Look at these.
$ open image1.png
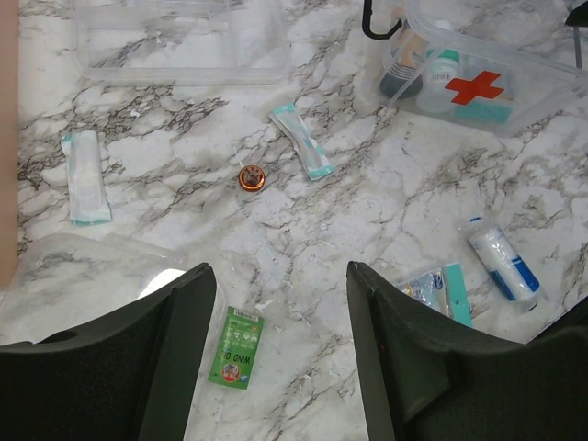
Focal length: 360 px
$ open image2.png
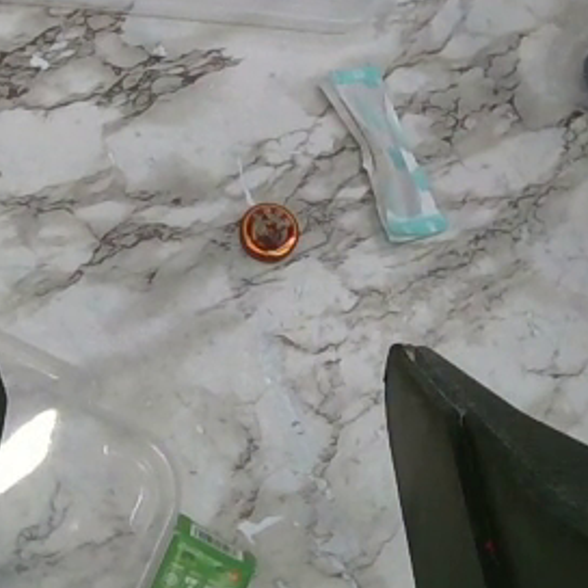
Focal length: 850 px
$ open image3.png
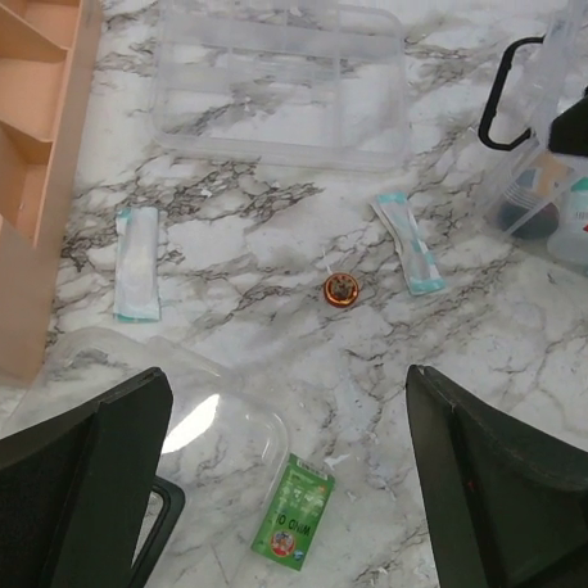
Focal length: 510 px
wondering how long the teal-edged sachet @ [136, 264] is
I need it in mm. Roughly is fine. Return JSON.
{"value_mm": 87}
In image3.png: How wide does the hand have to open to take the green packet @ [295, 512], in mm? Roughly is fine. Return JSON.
{"value_mm": 32}
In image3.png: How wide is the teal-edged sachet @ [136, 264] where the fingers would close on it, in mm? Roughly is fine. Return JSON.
{"value_mm": 29}
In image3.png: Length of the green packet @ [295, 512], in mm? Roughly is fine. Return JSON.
{"value_mm": 61}
